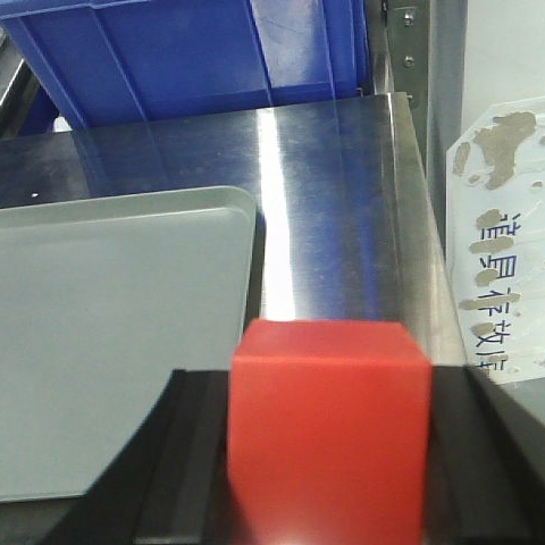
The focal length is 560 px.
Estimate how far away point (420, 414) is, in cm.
9.3
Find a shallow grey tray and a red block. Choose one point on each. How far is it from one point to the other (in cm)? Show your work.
Shallow grey tray: pixel (90, 298), depth: about 39.7 cm
Red block: pixel (329, 417), depth: about 9.2 cm
Difference across the image: about 16.7 cm
Depth difference = 39.7 - 9.2 = 30.5 cm
Total distance = sqrt(difference across the image^2 + depth difference^2) = sqrt(16.7^2 + 30.5^2) = 34.8 cm
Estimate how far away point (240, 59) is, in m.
0.542
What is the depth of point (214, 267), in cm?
40.3
